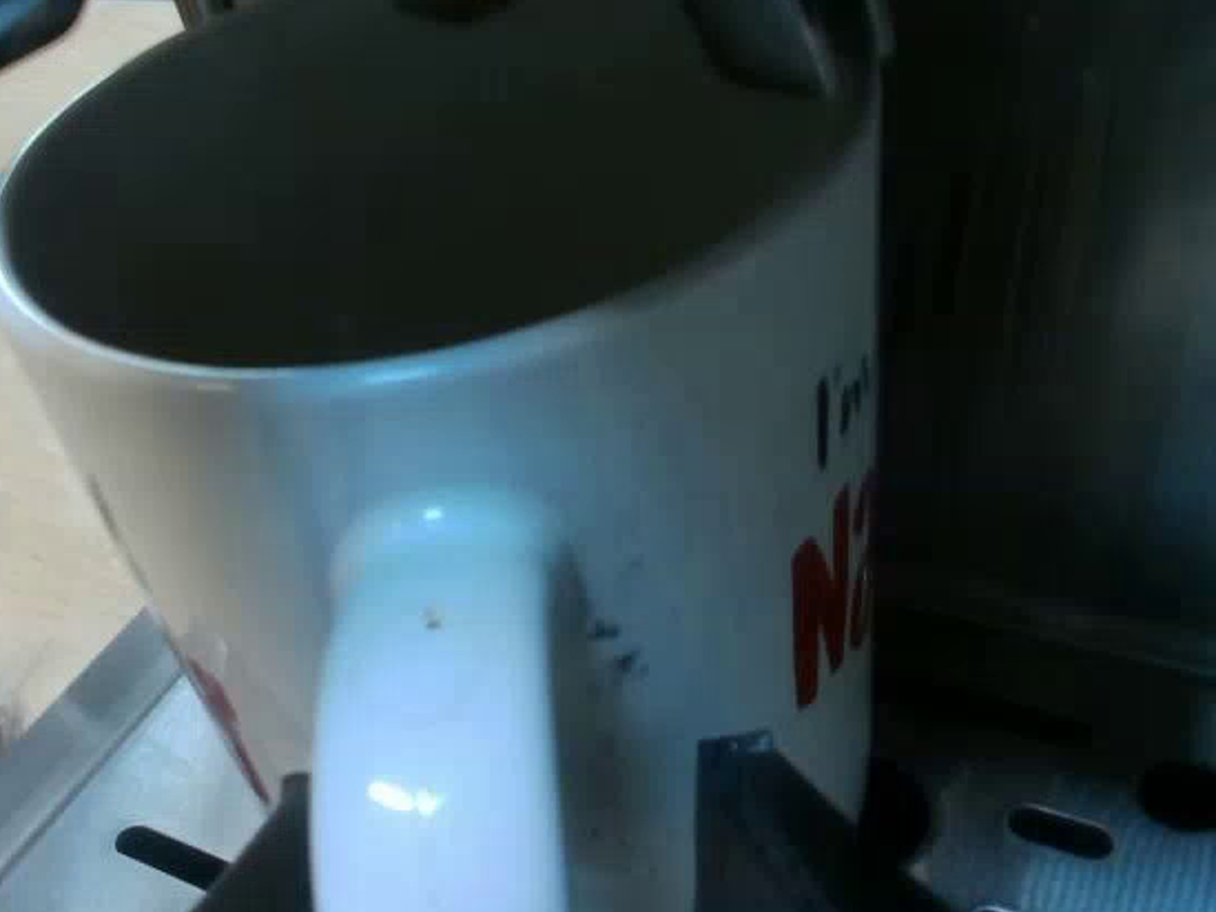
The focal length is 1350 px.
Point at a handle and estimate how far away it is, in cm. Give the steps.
Location: (435, 802)
Endpoints: (313, 783), (555, 774)
Apparent size = √((555 - 313)² + (783 - 774)²) = 242 px
Real size ≈ 1.5 cm
Depth = focal length · real size / apparent size = 1350 · 1.5 / 242 = 8.4 cm
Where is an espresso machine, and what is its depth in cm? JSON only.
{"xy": [1011, 902], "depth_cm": 16.0}
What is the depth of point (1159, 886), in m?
0.158
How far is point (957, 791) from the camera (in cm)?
17.2
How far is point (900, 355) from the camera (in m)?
0.173
